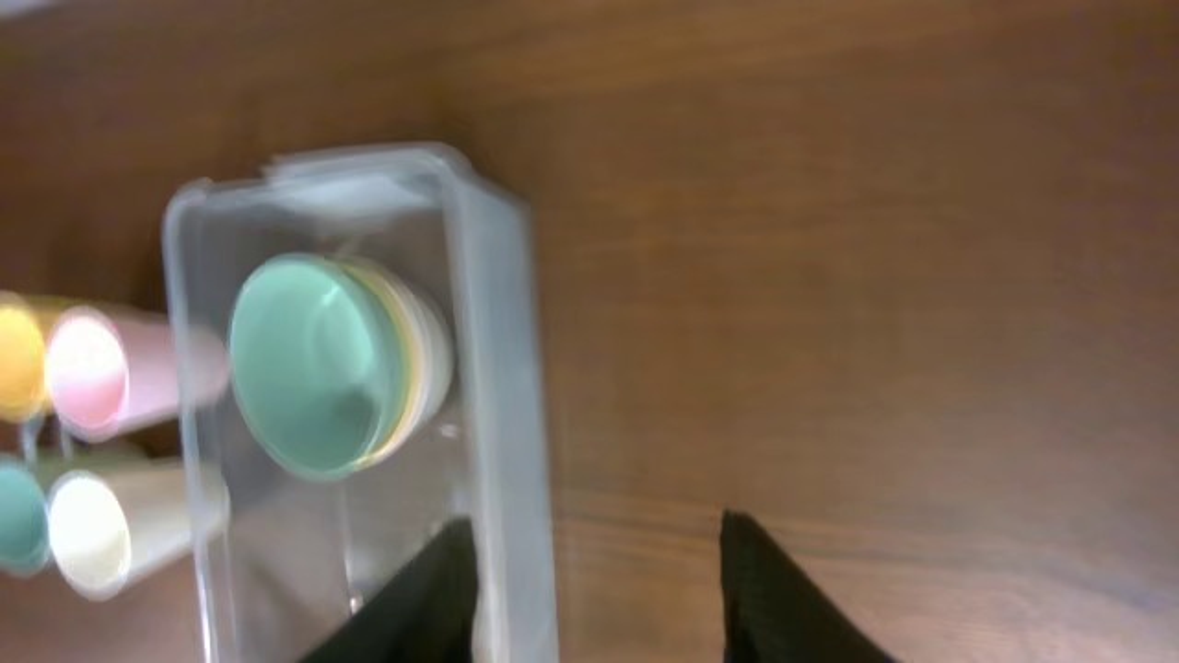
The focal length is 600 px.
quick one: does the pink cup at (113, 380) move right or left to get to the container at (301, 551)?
right
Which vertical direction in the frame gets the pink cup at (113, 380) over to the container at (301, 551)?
down
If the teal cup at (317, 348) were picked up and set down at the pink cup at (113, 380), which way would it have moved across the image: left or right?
left
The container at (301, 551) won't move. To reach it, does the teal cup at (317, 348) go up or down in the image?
down
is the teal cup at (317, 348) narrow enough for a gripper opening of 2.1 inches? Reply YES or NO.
NO
